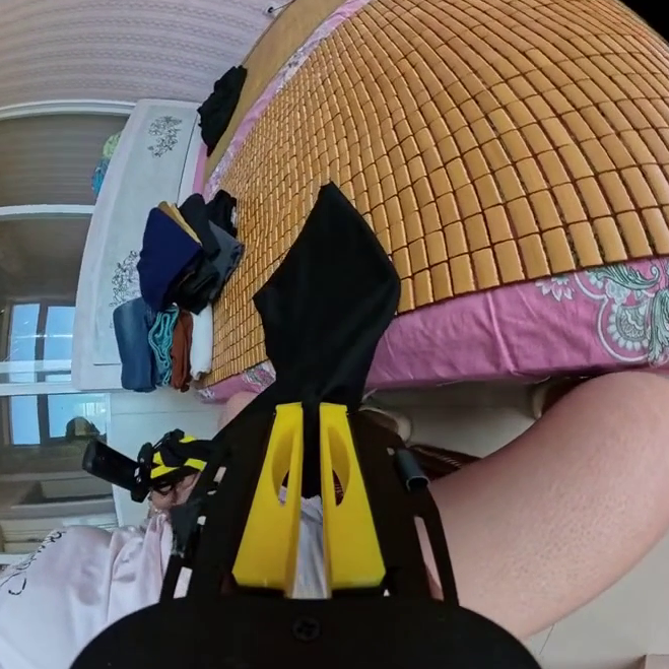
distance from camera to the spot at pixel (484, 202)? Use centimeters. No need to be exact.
around 25 centimeters
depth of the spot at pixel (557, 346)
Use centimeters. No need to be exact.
around 21 centimeters
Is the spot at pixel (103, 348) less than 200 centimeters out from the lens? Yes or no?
yes
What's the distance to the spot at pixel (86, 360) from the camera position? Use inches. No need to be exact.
around 36 inches
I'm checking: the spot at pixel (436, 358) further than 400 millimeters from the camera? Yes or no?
no
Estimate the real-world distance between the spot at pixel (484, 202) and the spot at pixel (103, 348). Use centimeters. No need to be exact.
around 136 centimeters
